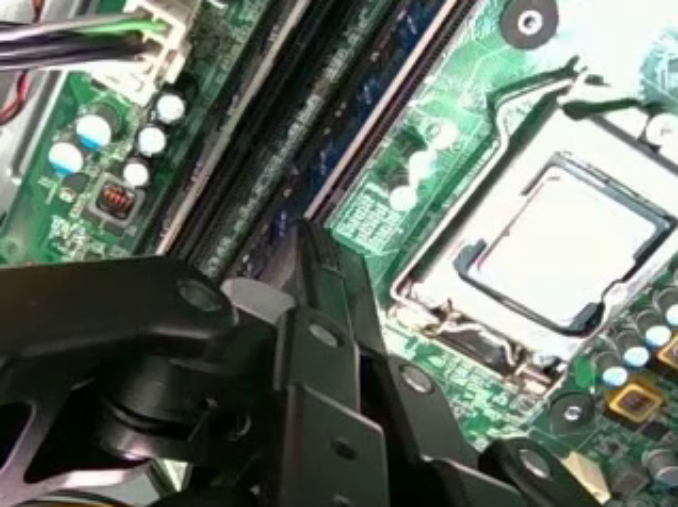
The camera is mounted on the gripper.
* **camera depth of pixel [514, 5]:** 7.2 in
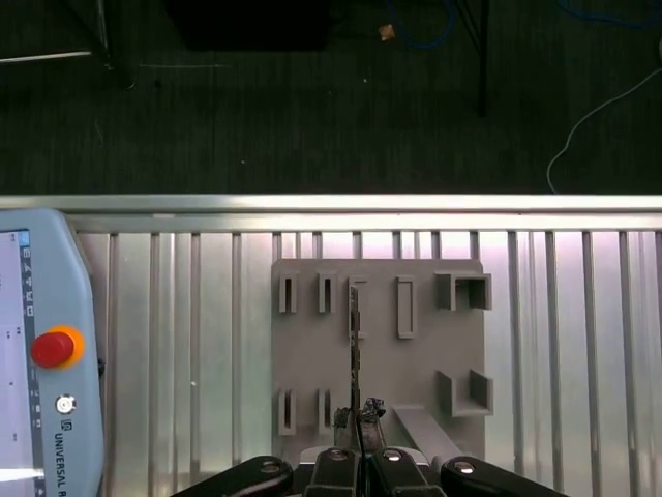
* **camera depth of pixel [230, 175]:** 47.1 in
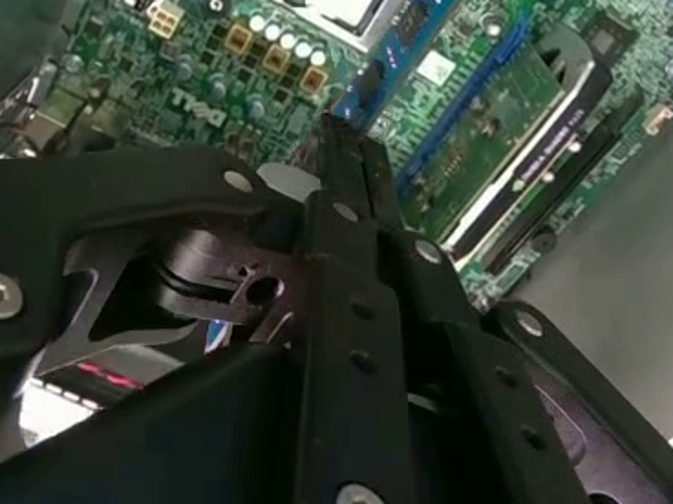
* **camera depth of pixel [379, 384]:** 3.3 in
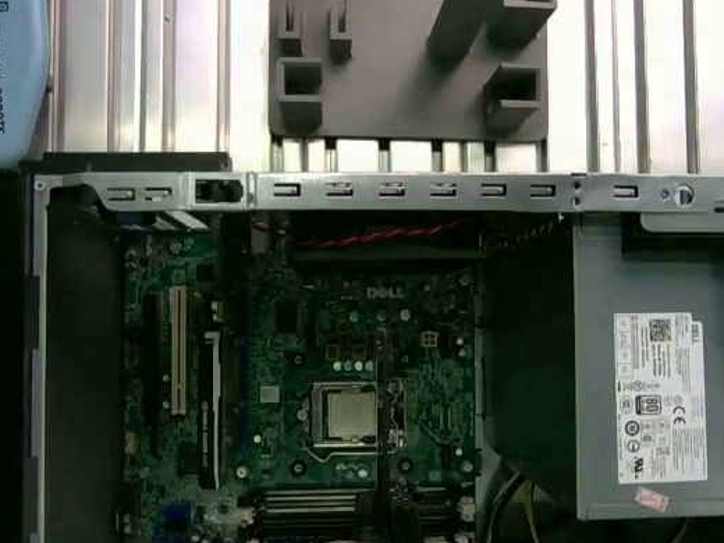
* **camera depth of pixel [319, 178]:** 9.2 in
